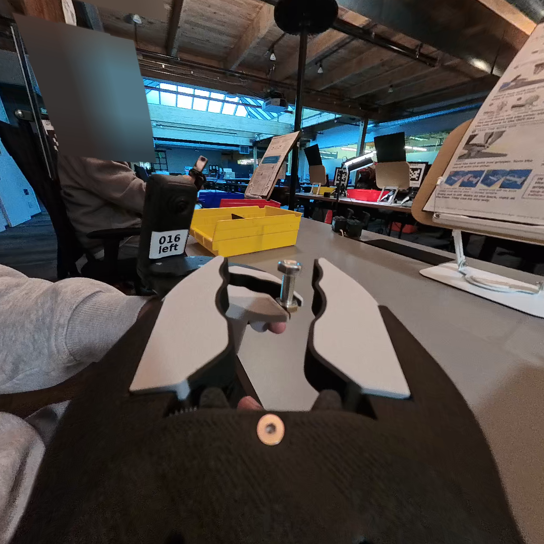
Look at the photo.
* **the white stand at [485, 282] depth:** 48.2 cm
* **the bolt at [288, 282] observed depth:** 16.6 cm
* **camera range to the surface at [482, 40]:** 297.4 cm
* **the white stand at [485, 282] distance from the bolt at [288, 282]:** 54.1 cm
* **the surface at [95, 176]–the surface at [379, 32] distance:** 557.6 cm
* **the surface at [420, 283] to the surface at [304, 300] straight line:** 28.1 cm
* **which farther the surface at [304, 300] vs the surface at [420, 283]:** the surface at [420, 283]
